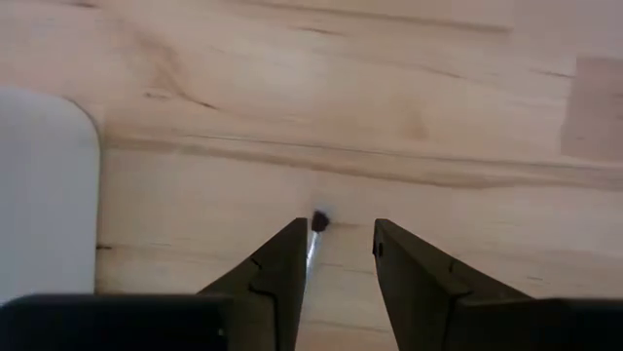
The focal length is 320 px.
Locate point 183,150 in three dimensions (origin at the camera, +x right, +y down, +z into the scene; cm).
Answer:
(-6.2, -1.3, 15.3)

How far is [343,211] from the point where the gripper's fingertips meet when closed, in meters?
0.04

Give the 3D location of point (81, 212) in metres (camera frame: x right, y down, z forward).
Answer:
(-0.114, 0.017, 0.155)

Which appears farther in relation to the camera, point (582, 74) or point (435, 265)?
point (582, 74)

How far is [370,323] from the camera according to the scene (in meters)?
0.16

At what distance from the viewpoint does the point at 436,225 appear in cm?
15.0

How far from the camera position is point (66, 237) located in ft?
0.52

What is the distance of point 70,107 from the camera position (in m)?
0.15

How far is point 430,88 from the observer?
5.56 inches

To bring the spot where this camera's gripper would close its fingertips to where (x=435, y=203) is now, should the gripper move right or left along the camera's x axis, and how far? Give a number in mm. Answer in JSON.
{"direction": "right", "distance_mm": 48}

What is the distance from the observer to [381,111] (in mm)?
144

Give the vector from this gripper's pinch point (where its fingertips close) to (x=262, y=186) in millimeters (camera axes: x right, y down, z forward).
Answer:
(-34, -14, 44)

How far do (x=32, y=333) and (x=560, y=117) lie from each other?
0.594ft

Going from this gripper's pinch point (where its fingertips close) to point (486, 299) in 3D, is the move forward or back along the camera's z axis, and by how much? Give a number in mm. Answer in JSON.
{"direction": "back", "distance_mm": 53}

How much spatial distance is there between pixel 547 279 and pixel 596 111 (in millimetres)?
79

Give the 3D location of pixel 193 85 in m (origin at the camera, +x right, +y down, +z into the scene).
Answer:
(-0.056, -0.043, 0.148)

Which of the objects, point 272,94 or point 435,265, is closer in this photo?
point 435,265

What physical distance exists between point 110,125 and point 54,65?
0.04 metres

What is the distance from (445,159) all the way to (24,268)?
0.22m

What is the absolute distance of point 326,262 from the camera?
156 millimetres

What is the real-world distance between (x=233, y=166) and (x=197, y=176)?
0.75 inches

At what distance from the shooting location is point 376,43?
0.14m

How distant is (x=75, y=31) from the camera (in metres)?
0.15

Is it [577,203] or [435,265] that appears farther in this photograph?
[577,203]

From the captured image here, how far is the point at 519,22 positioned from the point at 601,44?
35 millimetres
